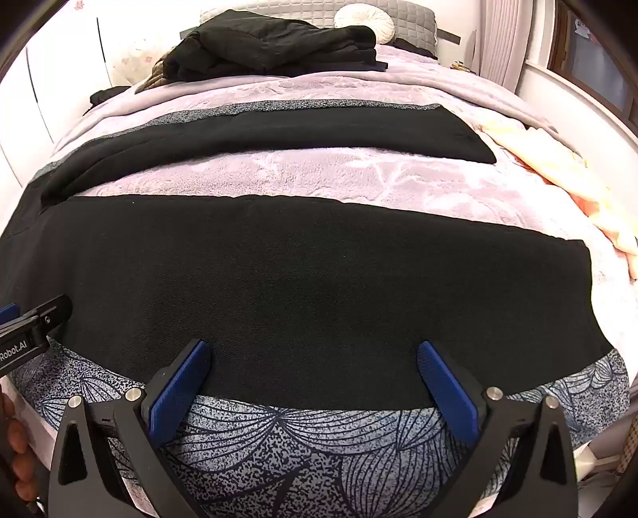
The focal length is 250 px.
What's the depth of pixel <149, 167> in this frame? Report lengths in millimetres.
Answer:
174 millimetres, roughly.
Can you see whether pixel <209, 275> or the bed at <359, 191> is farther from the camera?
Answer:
My answer is the bed at <359, 191>.
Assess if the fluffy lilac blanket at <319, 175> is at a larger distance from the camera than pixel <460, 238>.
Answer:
yes
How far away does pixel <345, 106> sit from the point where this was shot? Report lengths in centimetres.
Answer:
Estimated at 23.1 centimetres.
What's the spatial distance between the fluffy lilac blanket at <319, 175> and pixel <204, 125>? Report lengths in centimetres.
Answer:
They're about 15.9 centimetres apart.
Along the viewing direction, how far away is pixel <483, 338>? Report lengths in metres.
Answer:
Its depth is about 0.096 metres.
